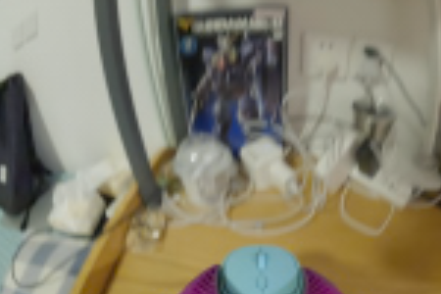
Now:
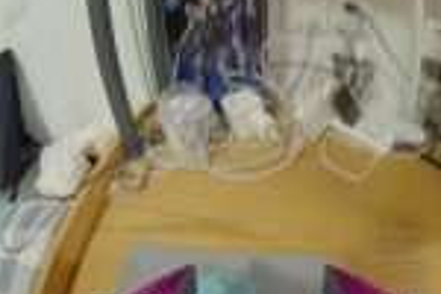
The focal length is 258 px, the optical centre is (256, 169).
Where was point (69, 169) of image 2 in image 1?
[83, 207]
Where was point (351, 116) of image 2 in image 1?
[371, 167]
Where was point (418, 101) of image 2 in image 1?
[436, 147]
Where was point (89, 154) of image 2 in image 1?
[104, 192]
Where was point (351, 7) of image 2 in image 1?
[371, 51]
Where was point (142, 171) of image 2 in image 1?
[160, 223]
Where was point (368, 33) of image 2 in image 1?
[388, 78]
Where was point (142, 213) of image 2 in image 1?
[161, 267]
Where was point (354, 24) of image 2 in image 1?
[374, 70]
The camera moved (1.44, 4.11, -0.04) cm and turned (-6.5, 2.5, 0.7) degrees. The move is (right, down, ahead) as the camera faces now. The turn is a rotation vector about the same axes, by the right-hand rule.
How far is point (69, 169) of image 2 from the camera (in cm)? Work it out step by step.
Same point in image 1: (83, 207)
Lens distortion: too large to triangulate
Depth by eye ≈ 47.3 cm
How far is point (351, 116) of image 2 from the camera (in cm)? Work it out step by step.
Same point in image 1: (371, 167)
Lens distortion: too large to triangulate
Depth by eye ≈ 41.2 cm
